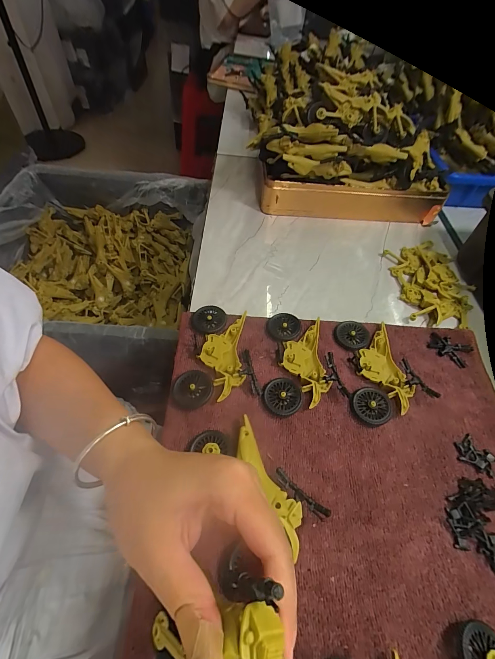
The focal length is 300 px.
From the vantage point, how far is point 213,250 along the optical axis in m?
0.42

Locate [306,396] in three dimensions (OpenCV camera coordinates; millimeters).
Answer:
(58, 66, 302)

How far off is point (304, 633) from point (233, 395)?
173mm

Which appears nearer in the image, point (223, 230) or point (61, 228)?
point (223, 230)

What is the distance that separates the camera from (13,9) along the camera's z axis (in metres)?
1.43

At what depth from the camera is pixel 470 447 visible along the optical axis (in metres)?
0.28

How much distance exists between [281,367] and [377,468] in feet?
0.41

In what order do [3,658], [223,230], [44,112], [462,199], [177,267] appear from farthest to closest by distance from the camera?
[44,112] > [177,267] > [462,199] > [223,230] > [3,658]

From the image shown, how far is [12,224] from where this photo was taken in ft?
1.97

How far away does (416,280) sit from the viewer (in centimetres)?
39.8

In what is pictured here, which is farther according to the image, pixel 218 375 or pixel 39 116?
pixel 39 116

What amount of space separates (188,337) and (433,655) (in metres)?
0.30

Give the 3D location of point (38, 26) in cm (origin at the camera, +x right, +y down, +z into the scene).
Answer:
(-109.7, -160.1, 156.8)

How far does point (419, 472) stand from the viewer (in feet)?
0.89

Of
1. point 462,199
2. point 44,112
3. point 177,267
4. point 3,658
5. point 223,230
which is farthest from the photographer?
point 44,112

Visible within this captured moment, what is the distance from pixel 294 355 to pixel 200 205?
1.569 feet

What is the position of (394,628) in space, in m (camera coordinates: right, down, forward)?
(0.099, 0.201, 0.211)

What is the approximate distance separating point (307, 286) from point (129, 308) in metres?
0.38

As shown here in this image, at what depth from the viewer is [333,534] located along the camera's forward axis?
0.24 metres

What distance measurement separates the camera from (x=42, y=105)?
5.971 feet

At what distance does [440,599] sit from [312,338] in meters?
0.23

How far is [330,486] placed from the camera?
0.26 meters
